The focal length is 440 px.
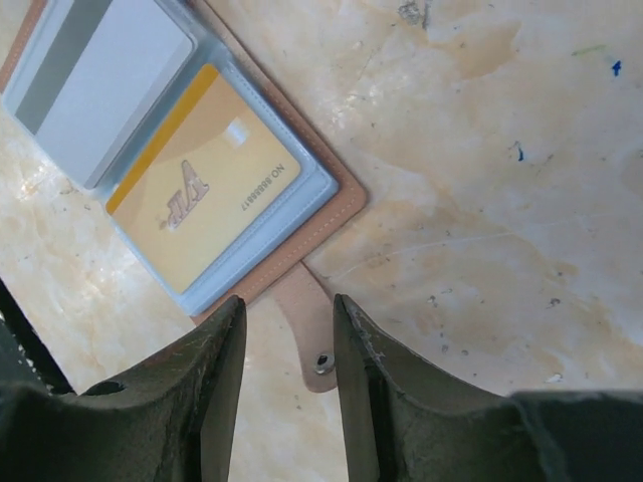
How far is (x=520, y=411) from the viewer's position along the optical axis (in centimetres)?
3.3

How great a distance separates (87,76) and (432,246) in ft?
0.502

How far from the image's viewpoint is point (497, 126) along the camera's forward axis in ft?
0.476

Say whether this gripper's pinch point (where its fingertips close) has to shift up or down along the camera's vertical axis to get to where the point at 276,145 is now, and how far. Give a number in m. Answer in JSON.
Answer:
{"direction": "up", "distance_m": 0.056}

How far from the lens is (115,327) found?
22.9cm

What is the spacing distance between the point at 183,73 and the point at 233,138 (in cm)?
3.1

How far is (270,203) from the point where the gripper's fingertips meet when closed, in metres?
0.040

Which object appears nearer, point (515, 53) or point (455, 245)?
point (515, 53)

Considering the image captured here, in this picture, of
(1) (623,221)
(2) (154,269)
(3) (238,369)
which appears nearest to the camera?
(3) (238,369)

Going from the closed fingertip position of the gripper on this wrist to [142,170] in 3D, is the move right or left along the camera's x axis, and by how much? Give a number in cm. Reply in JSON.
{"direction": "left", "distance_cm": 6.5}

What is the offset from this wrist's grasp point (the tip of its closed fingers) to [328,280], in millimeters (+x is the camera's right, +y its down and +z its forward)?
(14, -5, 32)

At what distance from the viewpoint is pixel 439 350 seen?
0.174m

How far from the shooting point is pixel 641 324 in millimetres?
148

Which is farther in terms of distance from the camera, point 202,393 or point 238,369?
point 238,369

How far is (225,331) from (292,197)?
0.229 ft

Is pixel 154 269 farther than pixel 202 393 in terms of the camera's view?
Yes

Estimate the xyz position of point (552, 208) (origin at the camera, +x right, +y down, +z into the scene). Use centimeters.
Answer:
(7.6, -1.1, 14.7)

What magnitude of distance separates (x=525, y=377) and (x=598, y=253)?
5.3 cm

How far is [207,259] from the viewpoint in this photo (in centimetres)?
18.2

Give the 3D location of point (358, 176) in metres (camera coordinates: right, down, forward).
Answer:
(0.013, -0.024, 0.164)

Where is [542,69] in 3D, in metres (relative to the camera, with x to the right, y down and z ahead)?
(0.068, -0.053, 0.137)

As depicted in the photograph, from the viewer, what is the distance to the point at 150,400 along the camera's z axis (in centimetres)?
6.1

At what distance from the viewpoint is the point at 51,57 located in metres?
0.173

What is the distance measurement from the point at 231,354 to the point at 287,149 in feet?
0.266

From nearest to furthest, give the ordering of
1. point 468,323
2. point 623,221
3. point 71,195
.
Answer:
point 623,221
point 468,323
point 71,195

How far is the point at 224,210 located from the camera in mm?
173

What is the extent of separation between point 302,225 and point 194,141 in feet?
0.177
